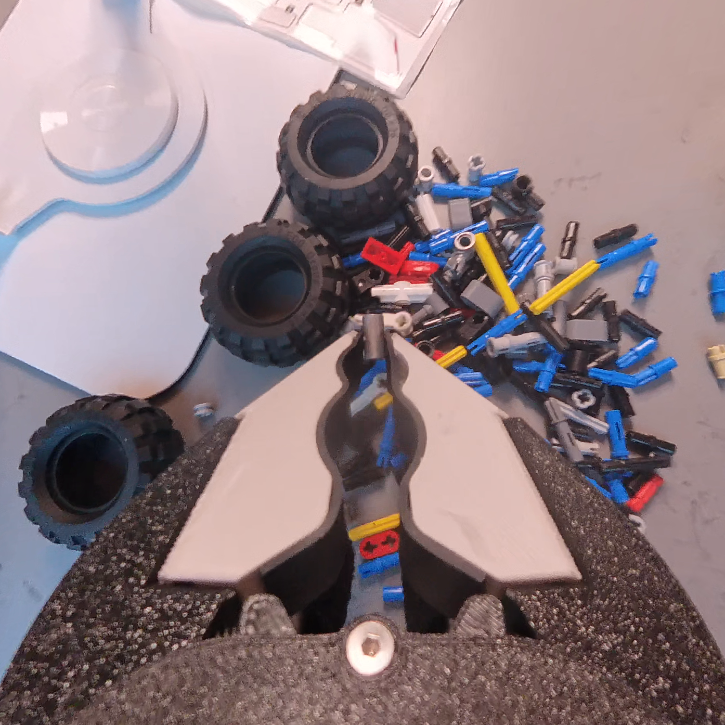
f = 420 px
Input: Point (386,532) vs point (142,511), which is nearer the lens? Tell me briefly.
Output: Going with point (142,511).
Input: Distance of point (697,260) from the lens? Tell me briefly.
Output: Looks like 16.0 cm.
Input: What's the depth of point (603,149) in this frame? Tell me briefly.
Output: Estimated at 17.5 cm.
Input: What's the distance between point (142,511) and point (278,452)? Tell me briefly.
Output: Approximately 2.6 cm.
Input: distance from point (697,260) to point (386,532)? Tell me briefly.
Output: approx 16.1 cm
Input: How far does the camera sit from point (480,492)? Answer in a sentence.
Output: Its depth is about 7.6 cm.
Input: Looking at this photo, what's the depth of point (297,415)? Tell me briefly.
Output: Looks like 9.8 cm.
